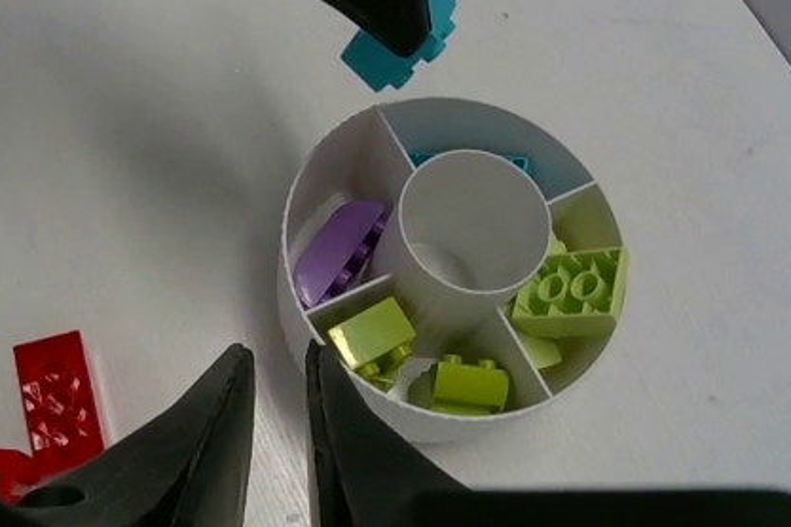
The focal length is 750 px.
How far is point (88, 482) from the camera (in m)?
0.08
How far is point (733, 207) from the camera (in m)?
0.44
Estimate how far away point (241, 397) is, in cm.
12.6
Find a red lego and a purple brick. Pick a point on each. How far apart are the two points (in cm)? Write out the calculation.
Red lego: at (52, 364), depth ~ 35.3 cm
Purple brick: at (331, 260), depth ~ 34.1 cm
Offset in the image plane ~ 14.1 cm
Depth offset = 35.3 - 34.1 = 1.2 cm
Distance = sqrt(offset in the image plane**2 + depth offset**2) = sqrt(14.1**2 + 1.2**2) = 14.2 cm
